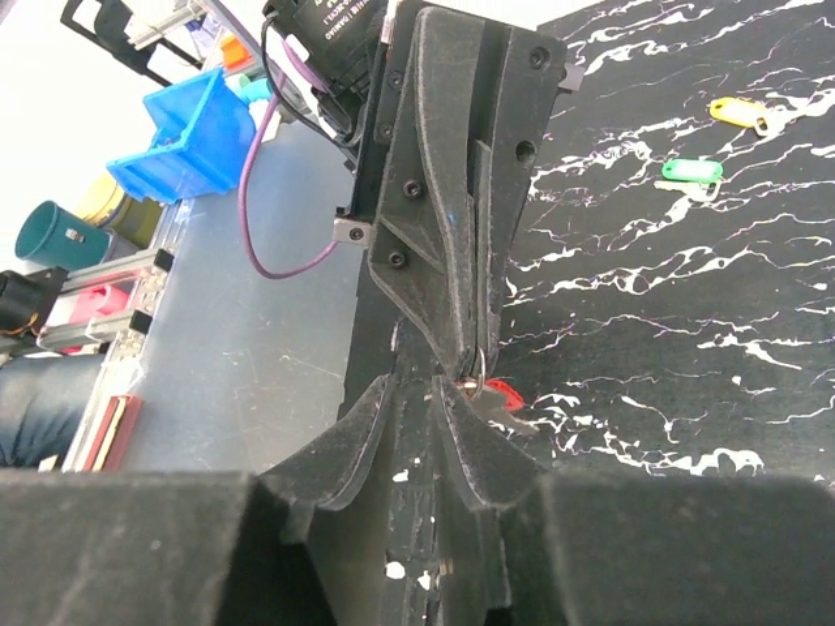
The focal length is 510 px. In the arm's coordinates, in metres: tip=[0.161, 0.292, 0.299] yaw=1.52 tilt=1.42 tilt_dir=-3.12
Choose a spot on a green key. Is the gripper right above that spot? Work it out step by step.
Green key: pixel (688, 170)
Spot straight below the gripper: (593, 525)
Gap right in the picture ≈ 0.133 m
Gap up in the picture ≈ 0.282 m
Picture right, in the arm's axes = (cos(yaw), sin(yaw)) = (cos(1.52), sin(1.52)) = (0.051, 0.999)
Picture up, in the arm's axes = (-sin(yaw), cos(yaw)) = (-0.999, 0.051)
Move = gap right · picture right + gap up · picture up = 0.133 · (0.051, 0.999) + 0.282 · (-0.999, 0.051) = (-0.275, 0.147) m
Goal = tip + move = (0.161, 0.292) + (-0.275, 0.147) = (-0.114, 0.439) m
Length of the move = √((-0.275)² + 0.147²) = 0.312 m
Lined up (within 0.02 m)? 0.312 ≥ 0.02, so no
